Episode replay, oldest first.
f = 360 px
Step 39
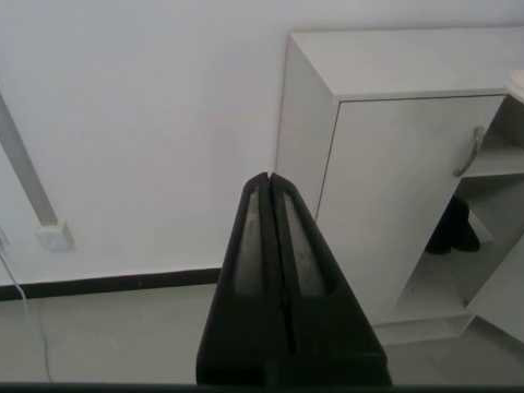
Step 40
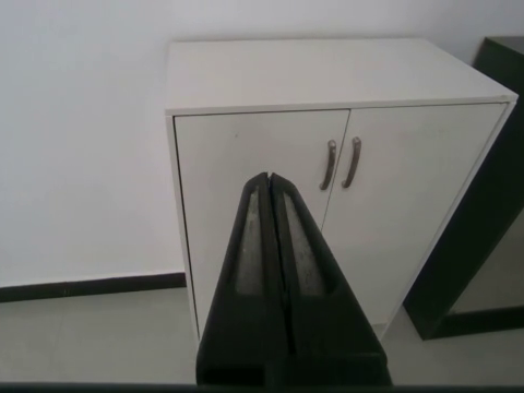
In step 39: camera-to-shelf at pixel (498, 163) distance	29.7 in
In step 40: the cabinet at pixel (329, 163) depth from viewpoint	22.0 in
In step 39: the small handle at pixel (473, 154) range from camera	22.8 in
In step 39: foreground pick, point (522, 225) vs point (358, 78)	Point (358, 78)
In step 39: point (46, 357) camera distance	38.3 in
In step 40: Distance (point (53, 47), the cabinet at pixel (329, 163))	22.1 in
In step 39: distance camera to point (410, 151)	21.7 in
